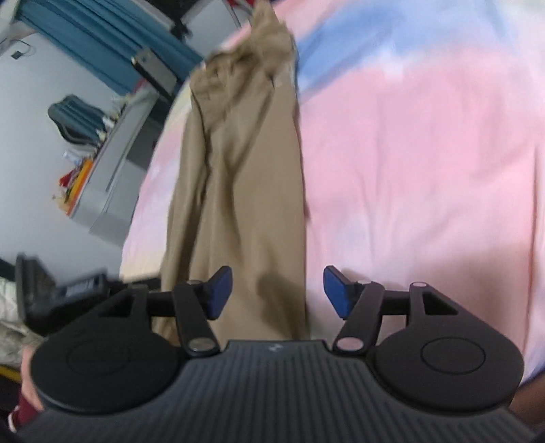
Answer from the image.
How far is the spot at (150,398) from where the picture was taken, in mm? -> 39 mm
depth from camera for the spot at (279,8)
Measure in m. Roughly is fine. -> 0.43 m
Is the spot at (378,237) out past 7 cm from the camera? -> yes
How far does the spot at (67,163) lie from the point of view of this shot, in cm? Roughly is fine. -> 106 cm
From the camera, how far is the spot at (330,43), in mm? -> 285 mm
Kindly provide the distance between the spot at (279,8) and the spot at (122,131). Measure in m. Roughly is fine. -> 1.13 m
